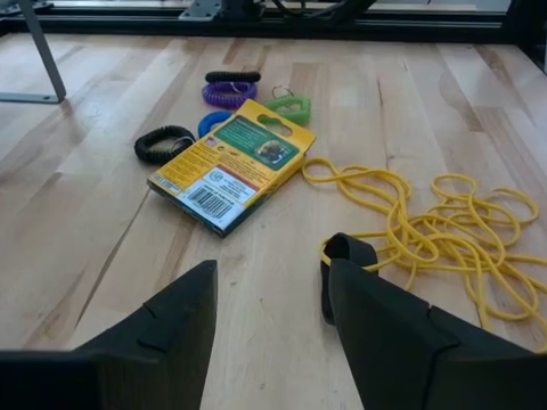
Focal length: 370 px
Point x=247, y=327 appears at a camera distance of 192 mm.
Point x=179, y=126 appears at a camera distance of 321 mm.
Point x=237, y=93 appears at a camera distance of 378 mm.
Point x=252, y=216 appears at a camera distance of 253 mm.
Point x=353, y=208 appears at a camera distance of 261 mm.
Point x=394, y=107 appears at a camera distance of 369 mm.
